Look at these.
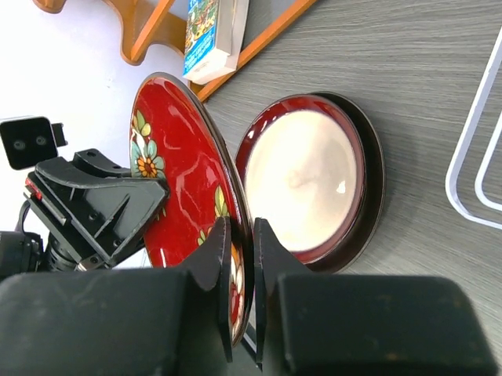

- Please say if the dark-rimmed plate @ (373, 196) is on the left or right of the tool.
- Looks like right.
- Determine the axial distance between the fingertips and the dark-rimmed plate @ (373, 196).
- About 0.096 m.
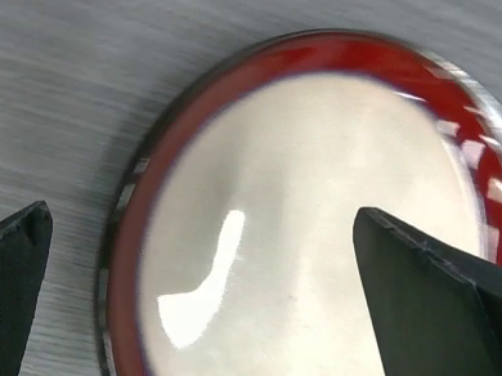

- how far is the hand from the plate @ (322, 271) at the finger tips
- approx 0.107 m
